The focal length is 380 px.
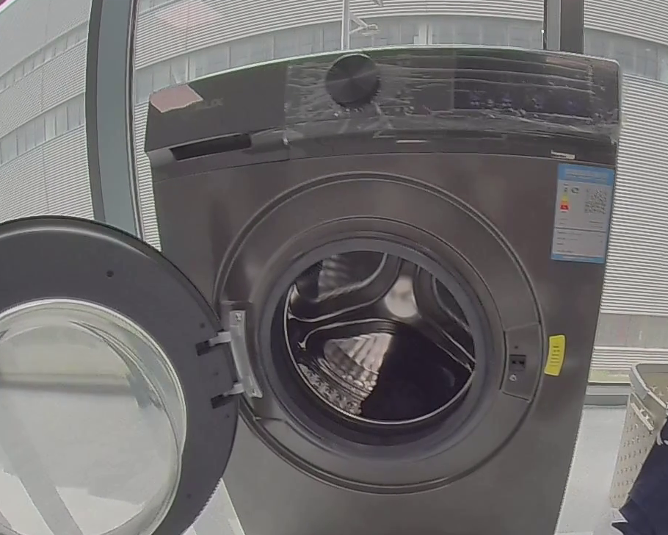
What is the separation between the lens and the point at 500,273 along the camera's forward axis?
42.3 cm

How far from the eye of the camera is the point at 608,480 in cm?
68.1

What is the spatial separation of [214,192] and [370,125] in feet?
0.700

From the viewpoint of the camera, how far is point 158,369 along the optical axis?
1.499 feet

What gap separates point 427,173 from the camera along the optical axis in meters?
0.427

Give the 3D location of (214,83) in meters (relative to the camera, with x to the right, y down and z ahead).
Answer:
(-0.156, -0.232, 0.493)

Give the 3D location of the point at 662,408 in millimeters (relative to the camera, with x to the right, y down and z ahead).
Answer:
(540, 210, 449)

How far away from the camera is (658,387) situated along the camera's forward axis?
0.601 meters

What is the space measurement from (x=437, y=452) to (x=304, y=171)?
41.2 centimetres

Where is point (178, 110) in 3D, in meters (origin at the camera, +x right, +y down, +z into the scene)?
(-0.205, -0.206, 0.510)

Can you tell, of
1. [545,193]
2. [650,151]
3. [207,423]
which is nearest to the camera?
[545,193]

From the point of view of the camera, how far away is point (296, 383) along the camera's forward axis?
23.41 inches

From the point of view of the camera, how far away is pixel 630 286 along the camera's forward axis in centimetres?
103.0

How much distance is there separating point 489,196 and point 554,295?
0.138m

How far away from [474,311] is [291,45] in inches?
44.29

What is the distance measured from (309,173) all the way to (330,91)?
0.095 m

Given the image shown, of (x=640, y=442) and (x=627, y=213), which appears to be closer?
(x=640, y=442)

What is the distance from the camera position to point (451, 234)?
1.432ft

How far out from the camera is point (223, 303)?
1.808 ft

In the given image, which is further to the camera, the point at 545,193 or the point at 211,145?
the point at 211,145

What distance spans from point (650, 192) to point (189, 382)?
4.362ft

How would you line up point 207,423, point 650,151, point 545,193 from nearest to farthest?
point 545,193
point 207,423
point 650,151

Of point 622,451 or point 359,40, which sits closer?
point 622,451
